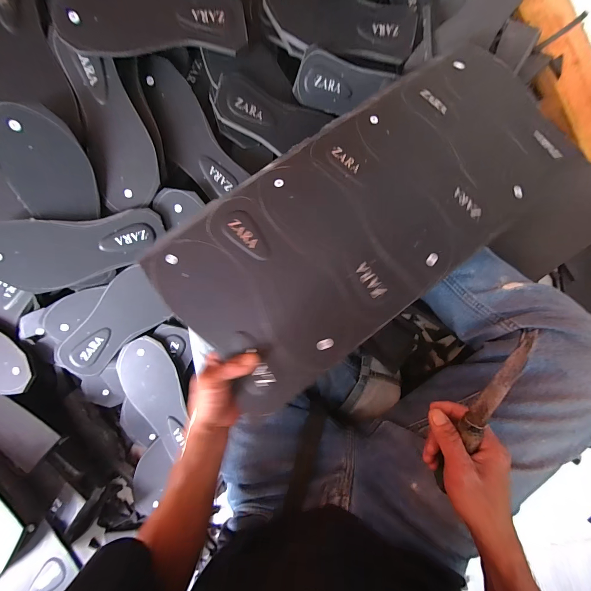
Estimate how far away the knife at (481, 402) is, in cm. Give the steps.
Edges: (528, 330), (439, 488)
True size parallel to the image plane ≈ 17.7 cm
Size in the image = sqrt((528 - 439)^2 + (488 - 330)^2) = 181 px
Focal length ≈ 280 px
Depth = focal length * true size / size in the image = 280 * 17.7 / 181 = 27.4 cm
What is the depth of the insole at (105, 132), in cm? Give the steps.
Edges: (52, 29), (115, 212)
True size parallel to the image plane ≈ 29.1 cm
Size in the image = sqrt((115 - 52)^2 + (212 - 29)^2) = 194 px
Depth = focal length * true size / size in the image = 280 * 29.1 / 194 = 42.0 cm
